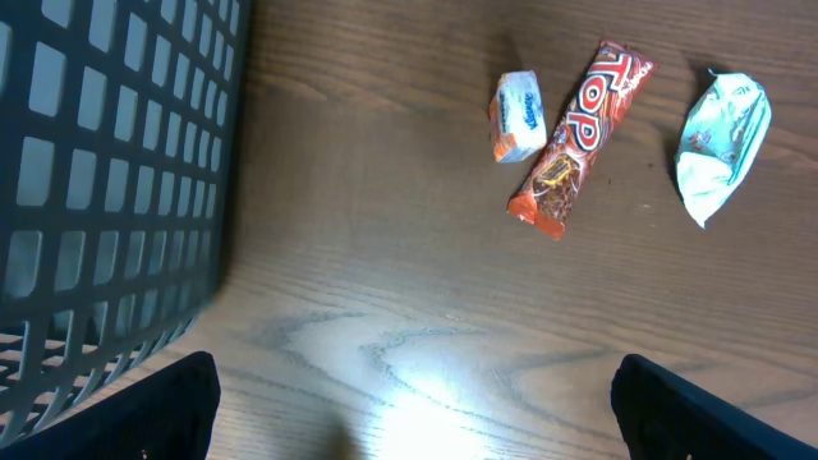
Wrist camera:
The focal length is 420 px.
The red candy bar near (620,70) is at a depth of 34 centimeters.
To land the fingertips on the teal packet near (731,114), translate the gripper 25 centimeters right, 1 centimeter up and 25 centimeters forward.
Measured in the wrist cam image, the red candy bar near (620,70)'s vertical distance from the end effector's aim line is 4 centimeters up.
